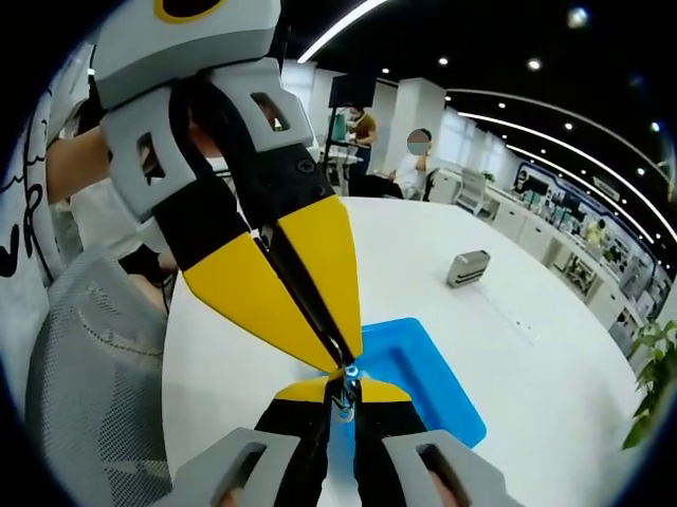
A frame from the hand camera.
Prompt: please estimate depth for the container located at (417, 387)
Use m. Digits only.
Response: 0.226

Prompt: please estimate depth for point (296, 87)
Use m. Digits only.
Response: 3.246

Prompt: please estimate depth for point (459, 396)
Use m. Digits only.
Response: 0.175

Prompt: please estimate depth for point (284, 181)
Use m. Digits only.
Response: 0.064

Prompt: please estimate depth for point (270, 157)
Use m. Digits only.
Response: 0.063

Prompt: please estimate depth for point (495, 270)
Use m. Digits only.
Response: 0.512

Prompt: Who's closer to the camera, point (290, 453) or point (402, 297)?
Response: point (290, 453)

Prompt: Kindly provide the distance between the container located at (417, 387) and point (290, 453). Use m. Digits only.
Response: 0.227

